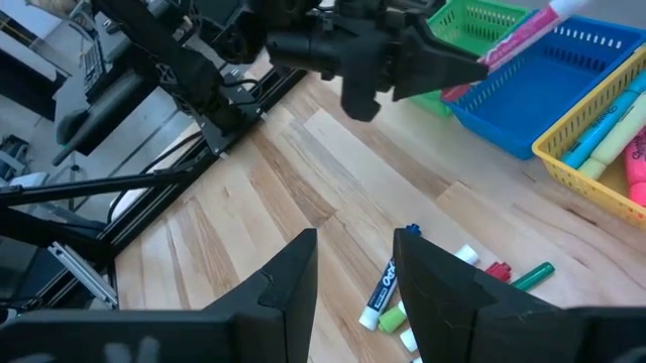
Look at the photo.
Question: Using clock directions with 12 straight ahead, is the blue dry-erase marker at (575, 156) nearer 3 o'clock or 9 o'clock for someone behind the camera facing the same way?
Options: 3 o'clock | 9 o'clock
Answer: 3 o'clock

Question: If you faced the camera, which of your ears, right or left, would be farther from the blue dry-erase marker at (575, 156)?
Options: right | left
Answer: right

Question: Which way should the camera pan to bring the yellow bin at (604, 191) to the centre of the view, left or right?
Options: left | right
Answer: right

